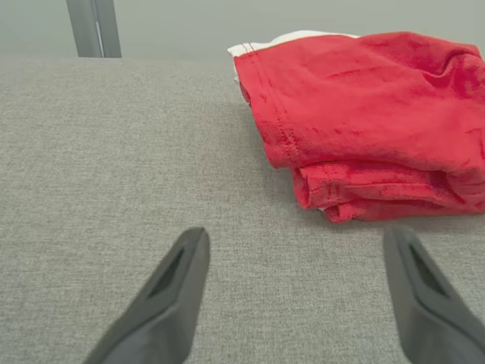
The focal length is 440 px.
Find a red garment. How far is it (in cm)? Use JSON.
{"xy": [404, 134], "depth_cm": 23.3}
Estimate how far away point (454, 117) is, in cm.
25.4
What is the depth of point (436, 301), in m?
0.083
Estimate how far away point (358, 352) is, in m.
0.198
